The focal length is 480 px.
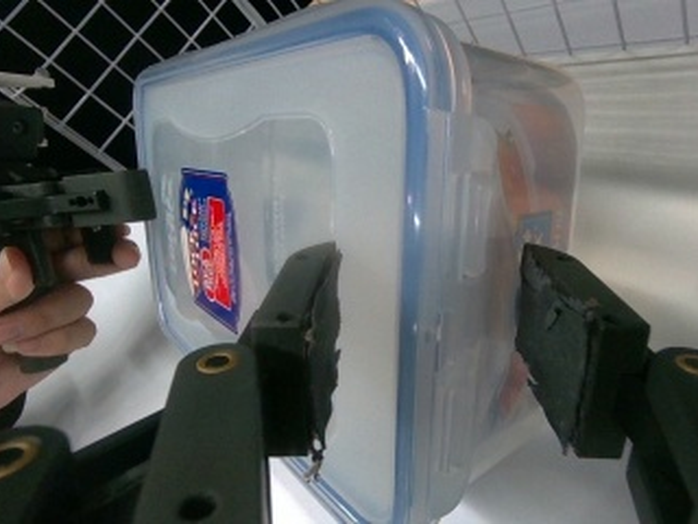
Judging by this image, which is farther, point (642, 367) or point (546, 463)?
point (546, 463)

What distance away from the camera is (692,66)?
0.18m

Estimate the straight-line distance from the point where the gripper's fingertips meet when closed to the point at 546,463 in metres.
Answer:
0.09

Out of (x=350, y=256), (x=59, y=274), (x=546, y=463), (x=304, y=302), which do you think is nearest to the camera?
(x=304, y=302)

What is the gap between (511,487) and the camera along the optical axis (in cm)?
15.3

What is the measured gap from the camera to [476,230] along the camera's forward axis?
0.08 metres

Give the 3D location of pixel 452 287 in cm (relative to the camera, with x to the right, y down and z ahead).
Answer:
(1.9, 0.5, 8.4)

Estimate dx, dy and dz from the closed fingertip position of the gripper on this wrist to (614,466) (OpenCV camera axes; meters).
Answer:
(0.064, 0.056, 0.027)

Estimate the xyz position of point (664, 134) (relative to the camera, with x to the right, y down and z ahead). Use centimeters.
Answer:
(11.9, -4.8, 17.0)

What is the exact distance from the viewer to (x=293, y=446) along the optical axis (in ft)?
0.24

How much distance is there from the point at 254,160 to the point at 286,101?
0.04 m

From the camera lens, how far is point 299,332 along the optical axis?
0.07 m

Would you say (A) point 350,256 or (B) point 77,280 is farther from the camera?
(B) point 77,280

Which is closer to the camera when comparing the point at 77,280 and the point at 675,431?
the point at 675,431

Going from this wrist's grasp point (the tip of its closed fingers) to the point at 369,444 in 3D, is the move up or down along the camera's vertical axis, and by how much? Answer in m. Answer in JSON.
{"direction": "down", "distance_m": 0.032}

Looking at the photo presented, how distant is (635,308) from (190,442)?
142 millimetres

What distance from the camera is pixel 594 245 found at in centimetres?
16.5

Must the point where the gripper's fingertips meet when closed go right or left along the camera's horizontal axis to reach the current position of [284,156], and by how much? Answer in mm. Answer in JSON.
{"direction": "left", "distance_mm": 33}

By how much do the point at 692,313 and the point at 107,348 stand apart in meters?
0.39

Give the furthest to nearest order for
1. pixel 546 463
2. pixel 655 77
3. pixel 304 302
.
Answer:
pixel 655 77, pixel 546 463, pixel 304 302

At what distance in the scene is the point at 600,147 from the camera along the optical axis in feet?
0.60

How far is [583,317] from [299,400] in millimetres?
45

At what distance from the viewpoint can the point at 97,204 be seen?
0.22m

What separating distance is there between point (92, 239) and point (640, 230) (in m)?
0.27

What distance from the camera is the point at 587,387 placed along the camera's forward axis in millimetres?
70

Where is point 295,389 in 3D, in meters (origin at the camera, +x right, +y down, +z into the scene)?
(-0.008, 0.019, 0.071)

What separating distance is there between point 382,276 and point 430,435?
0.104ft
